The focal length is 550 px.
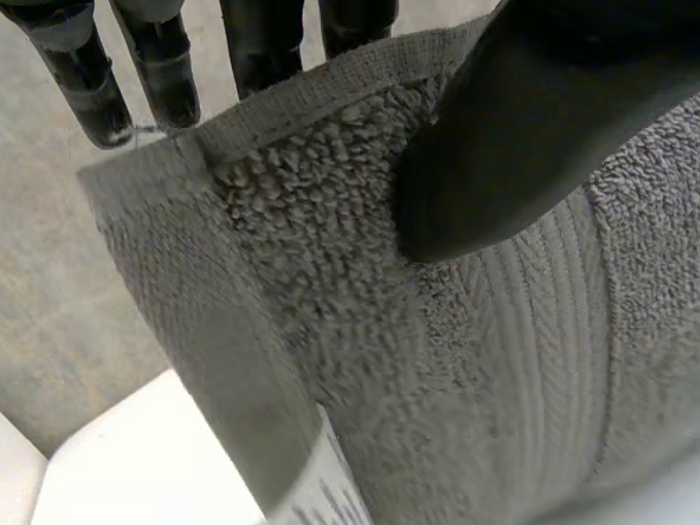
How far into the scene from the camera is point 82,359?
25.45 inches

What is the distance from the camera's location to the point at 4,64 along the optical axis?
1.855 feet

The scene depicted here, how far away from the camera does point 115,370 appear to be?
0.663 m

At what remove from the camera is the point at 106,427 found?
621mm

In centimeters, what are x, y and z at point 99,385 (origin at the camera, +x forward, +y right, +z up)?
(65.9, -31.0, -15.2)

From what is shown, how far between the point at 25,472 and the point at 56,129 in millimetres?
376

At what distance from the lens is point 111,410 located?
66.0 cm

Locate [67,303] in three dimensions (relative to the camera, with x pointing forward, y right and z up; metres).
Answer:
(0.629, -0.332, -0.048)

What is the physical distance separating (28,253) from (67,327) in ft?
0.314

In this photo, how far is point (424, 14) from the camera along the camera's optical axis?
0.717m

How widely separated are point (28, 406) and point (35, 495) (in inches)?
4.70

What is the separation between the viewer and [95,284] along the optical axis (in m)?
0.636

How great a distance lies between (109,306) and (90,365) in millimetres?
78

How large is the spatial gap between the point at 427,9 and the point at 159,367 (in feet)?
1.881

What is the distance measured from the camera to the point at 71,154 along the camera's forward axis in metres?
0.602

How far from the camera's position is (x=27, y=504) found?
1.740 ft

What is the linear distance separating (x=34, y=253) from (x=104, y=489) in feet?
0.917

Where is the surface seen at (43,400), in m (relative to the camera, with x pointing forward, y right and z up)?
(0.639, -0.369, -0.167)
